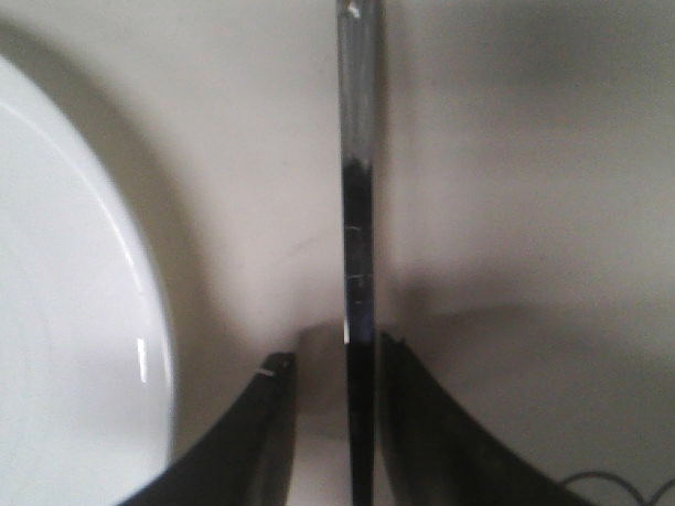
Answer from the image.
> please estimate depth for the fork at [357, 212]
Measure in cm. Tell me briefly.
Measured from the camera, the fork at [357, 212] is 12.5 centimetres away.
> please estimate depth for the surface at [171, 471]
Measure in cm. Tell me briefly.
Measured from the camera, the surface at [171, 471] is 7.4 centimetres away.
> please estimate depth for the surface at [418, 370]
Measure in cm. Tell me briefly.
Measured from the camera, the surface at [418, 370] is 11.0 centimetres away.
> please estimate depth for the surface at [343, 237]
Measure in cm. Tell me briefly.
Measured from the camera, the surface at [343, 237] is 12.6 centimetres away.
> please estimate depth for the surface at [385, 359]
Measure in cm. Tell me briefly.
Measured from the camera, the surface at [385, 359] is 12.2 centimetres away.
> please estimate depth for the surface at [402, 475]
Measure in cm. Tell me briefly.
Measured from the camera, the surface at [402, 475] is 11.9 centimetres away.
